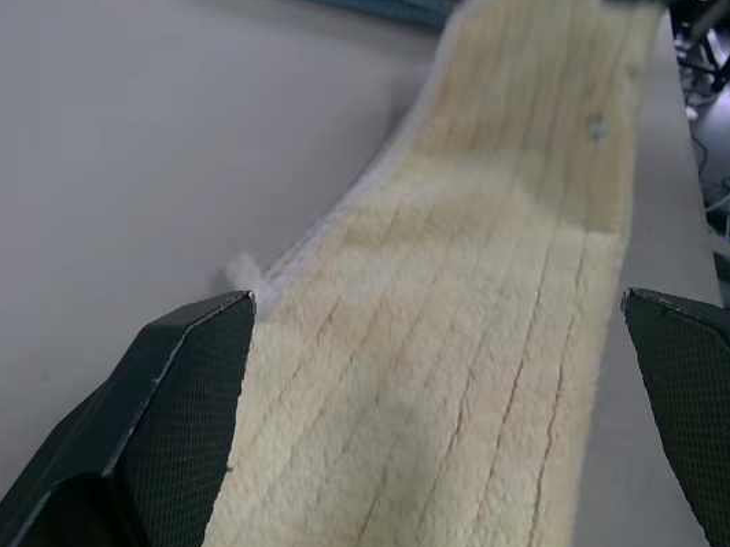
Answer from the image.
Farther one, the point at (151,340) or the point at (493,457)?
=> point at (493,457)
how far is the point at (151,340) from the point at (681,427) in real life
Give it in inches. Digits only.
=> 3.2
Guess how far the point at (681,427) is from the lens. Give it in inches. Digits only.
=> 3.2
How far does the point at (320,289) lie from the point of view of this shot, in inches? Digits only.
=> 7.3
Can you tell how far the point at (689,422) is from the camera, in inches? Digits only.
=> 3.1
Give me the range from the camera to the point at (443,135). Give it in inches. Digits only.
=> 10.0
